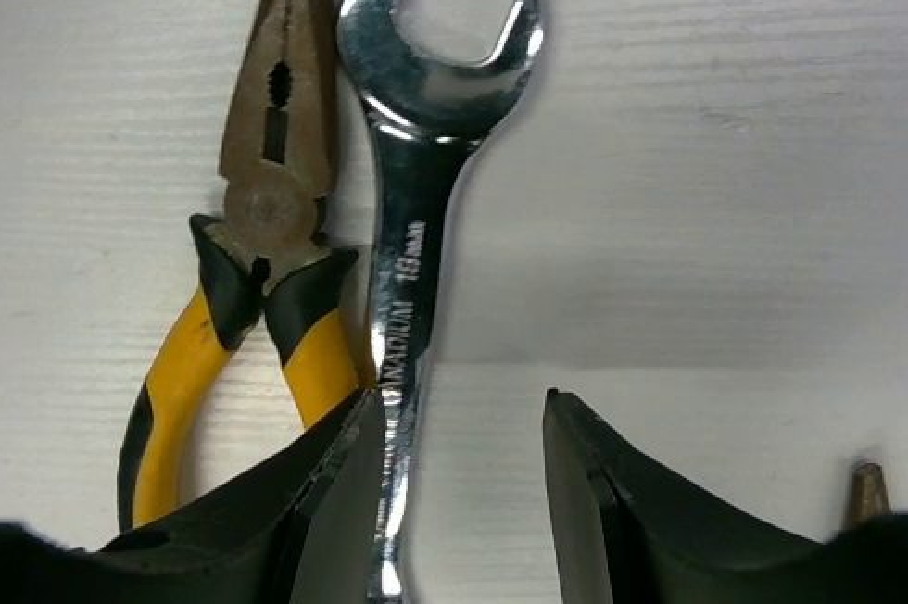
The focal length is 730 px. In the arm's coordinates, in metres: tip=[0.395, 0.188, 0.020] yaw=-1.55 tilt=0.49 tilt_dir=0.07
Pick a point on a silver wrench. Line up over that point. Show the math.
Silver wrench: at (401, 273)
Where the gripper would land: (463, 376)
Error right in the image ≈ -0.012 m
Error up in the image ≈ 0.025 m
Image right, in the arm's axes = (cos(yaw), sin(yaw)) = (cos(-1.55), sin(-1.55)) = (0.021, -1.000)
Image up, in the arm's axes = (-sin(yaw), cos(yaw)) = (1.000, 0.021)
Move = error right × image right + error up × image up = -0.012 × (0.021, -1.000) + 0.025 × (1.000, 0.021) = (0.025, 0.013) m
Goal = tip + move = (0.395, 0.188) + (0.025, 0.013) = (0.420, 0.201) m
Distance to move = √(0.025² + 0.013²) = 0.028 m
Lined up before the move (within 0.02 m)? 0.028 ≥ 0.02, so no
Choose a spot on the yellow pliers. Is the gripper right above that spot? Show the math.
Yellow pliers: at (275, 215)
Where the gripper would land: (463, 376)
Error right in the image ≈ -0.035 m
Error up in the image ≈ 0.040 m
Image right, in the arm's axes = (cos(yaw), sin(yaw)) = (cos(-1.55), sin(-1.55)) = (0.021, -1.000)
Image up, in the arm's axes = (-sin(yaw), cos(yaw)) = (1.000, 0.021)
Move = error right × image right + error up × image up = -0.035 × (0.021, -1.000) + 0.040 × (1.000, 0.021) = (0.039, 0.036) m
Goal = tip + move = (0.395, 0.188) + (0.039, 0.036) = (0.434, 0.224) m
Distance to move = √(0.039² + 0.036²) = 0.053 m
Lined up (within 0.02 m)? 0.053 ≥ 0.02, so no
